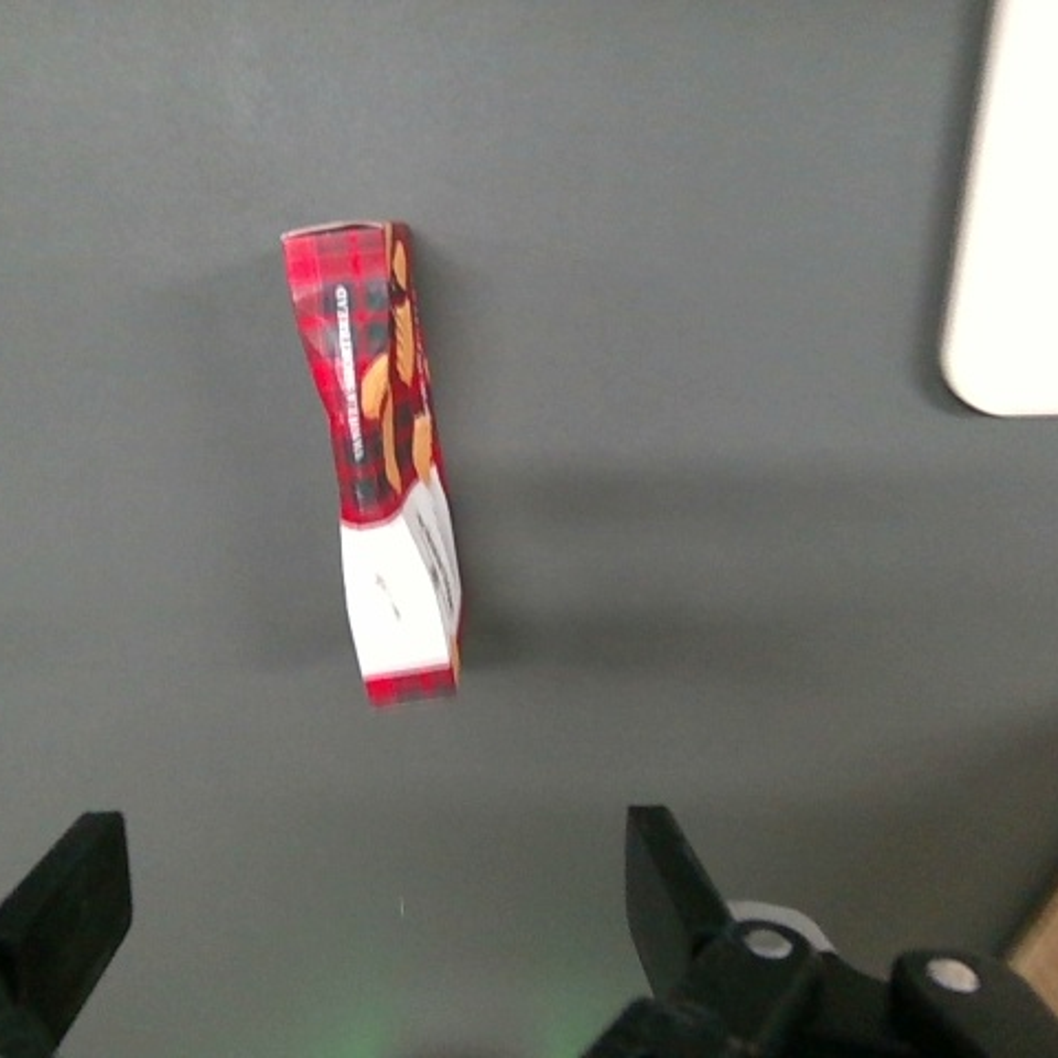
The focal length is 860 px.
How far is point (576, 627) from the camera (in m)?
0.495
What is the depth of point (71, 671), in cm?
51.0
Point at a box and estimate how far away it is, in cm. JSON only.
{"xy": [347, 270], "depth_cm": 34.8}
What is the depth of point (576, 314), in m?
0.441
